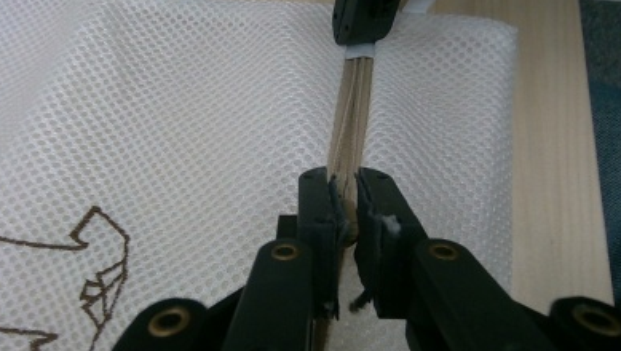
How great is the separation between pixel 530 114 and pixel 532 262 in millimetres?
69

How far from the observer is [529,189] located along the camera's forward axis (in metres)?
0.146

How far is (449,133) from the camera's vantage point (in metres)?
0.150

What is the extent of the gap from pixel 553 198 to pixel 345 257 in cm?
9.5

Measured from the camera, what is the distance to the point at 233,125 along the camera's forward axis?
0.160 m

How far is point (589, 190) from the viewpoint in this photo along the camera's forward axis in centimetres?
14.5

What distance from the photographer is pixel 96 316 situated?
13.3 centimetres

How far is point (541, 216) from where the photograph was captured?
141 mm

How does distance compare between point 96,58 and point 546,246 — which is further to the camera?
point 96,58

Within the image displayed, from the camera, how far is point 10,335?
0.429 feet

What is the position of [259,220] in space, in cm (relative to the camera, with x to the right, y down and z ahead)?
(-2.1, 1.9, 14.3)

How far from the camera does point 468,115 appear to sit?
15.1cm

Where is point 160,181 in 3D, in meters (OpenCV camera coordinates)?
(-0.065, 0.002, 0.151)

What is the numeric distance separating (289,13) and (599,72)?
1049 millimetres

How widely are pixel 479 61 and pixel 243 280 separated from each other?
0.140 metres

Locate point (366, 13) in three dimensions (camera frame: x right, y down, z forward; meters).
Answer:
(0.025, -0.072, 0.152)

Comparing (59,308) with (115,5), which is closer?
(59,308)

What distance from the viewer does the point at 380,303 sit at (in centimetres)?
7.4

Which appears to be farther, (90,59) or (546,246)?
(90,59)

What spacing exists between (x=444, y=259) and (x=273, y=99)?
11.8 cm

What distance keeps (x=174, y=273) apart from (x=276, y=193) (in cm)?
5.1
